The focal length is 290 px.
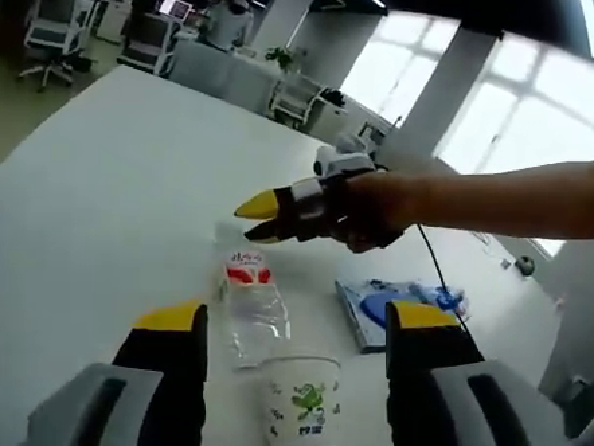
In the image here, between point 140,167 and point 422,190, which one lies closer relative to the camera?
point 422,190

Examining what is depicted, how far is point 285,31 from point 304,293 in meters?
6.16

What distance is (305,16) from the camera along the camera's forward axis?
5314 millimetres

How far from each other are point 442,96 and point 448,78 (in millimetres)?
245

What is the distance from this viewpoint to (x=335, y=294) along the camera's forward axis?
39.8 centimetres

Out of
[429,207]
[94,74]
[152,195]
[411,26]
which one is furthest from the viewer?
[411,26]

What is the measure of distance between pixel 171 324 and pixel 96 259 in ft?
0.71

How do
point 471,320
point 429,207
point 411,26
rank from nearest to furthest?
1. point 429,207
2. point 471,320
3. point 411,26

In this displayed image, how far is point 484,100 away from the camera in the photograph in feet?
7.54

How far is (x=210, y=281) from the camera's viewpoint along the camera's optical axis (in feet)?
1.00

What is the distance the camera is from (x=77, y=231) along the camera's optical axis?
23.8 centimetres

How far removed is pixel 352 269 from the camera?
0.48 m

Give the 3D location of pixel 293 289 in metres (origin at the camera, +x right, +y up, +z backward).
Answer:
(-0.004, -0.088, -0.367)

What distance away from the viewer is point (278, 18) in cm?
472.2

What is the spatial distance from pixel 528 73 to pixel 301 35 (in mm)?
5203

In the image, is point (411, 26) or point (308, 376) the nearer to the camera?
point (308, 376)

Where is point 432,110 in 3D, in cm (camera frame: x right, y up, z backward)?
(159.0, 125.9, -283.8)

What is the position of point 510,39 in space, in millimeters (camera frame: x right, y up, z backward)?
(2414, 1912, -1959)

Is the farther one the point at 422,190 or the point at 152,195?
the point at 152,195

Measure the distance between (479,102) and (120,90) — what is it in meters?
3.15

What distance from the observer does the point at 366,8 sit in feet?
13.38

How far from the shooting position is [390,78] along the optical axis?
354.2 cm

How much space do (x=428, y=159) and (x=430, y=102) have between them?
2.350 ft
